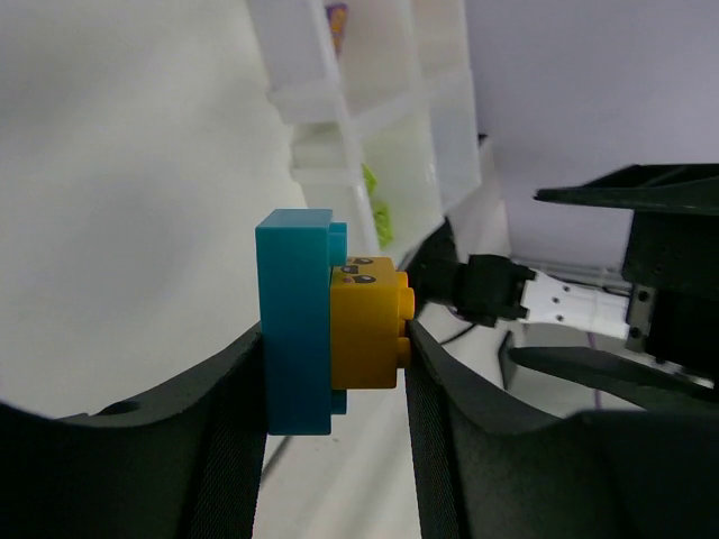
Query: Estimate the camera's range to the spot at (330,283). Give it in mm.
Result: Approx. 122 millimetres.
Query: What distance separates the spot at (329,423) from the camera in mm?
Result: Approx. 128 millimetres.
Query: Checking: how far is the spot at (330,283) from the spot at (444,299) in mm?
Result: Approx. 474 millimetres.
